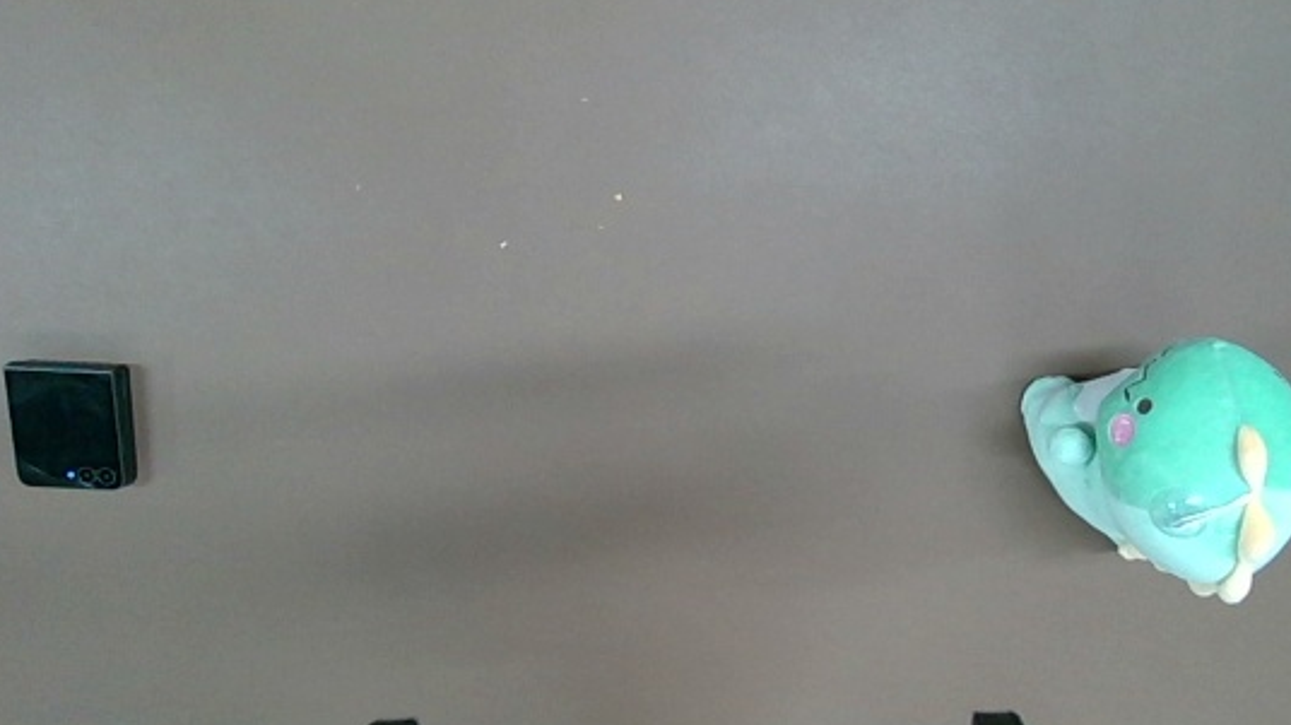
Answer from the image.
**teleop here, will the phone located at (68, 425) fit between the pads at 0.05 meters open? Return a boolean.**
false

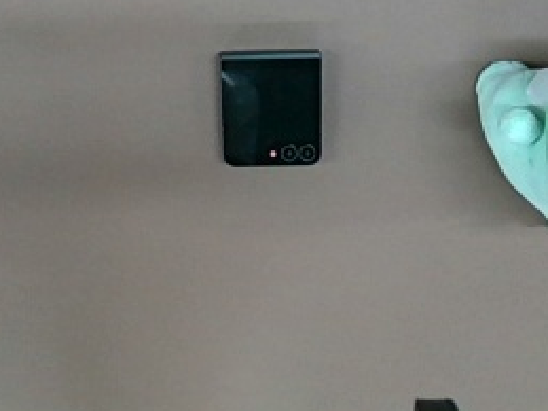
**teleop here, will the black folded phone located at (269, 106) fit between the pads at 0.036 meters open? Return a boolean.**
false

